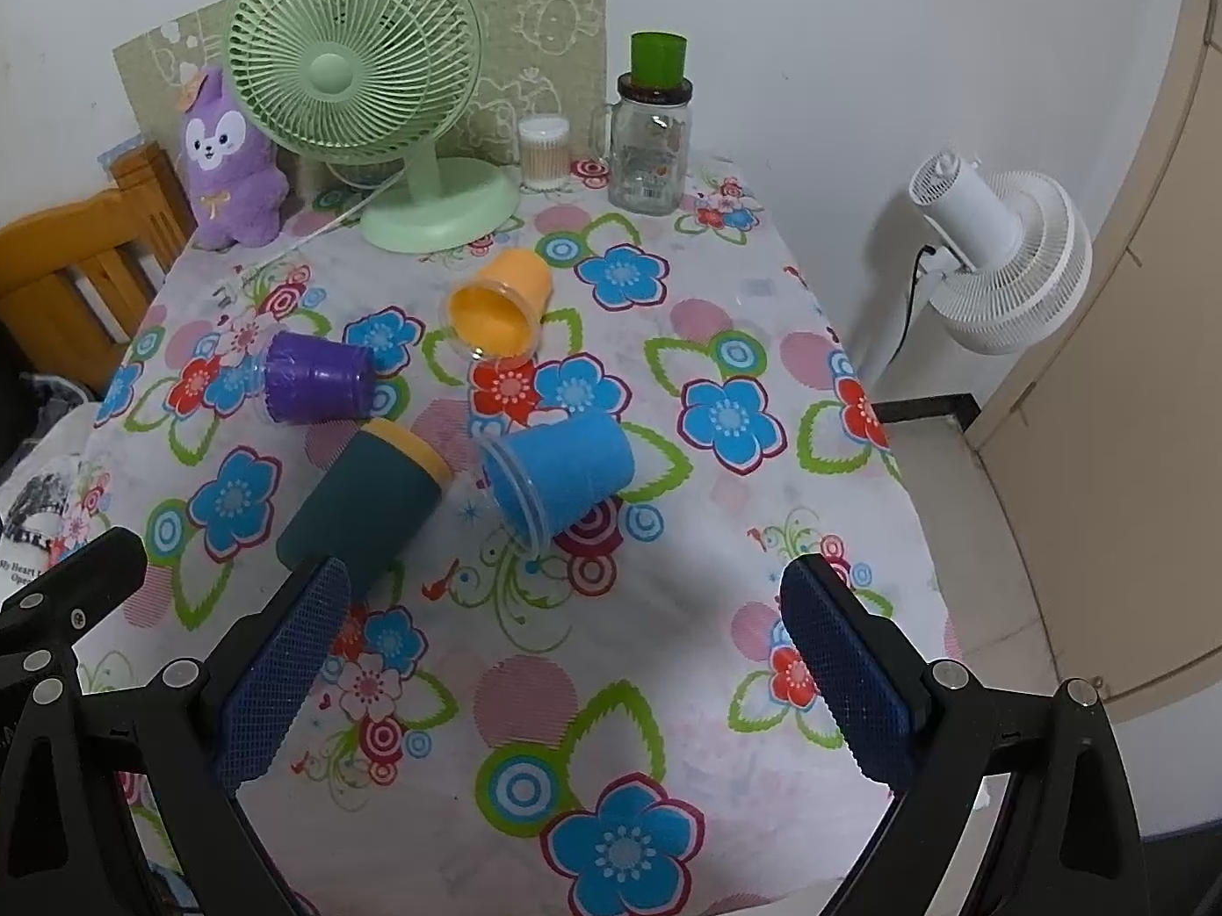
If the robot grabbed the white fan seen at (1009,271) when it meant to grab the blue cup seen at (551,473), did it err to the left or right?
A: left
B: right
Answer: B
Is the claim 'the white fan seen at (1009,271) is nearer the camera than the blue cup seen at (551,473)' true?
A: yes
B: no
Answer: B
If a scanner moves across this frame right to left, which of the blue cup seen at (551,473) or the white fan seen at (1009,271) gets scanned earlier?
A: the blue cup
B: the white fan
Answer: B
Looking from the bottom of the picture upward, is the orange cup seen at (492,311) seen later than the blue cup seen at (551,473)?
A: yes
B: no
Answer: A
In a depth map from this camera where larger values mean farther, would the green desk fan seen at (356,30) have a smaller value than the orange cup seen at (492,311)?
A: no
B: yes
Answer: B
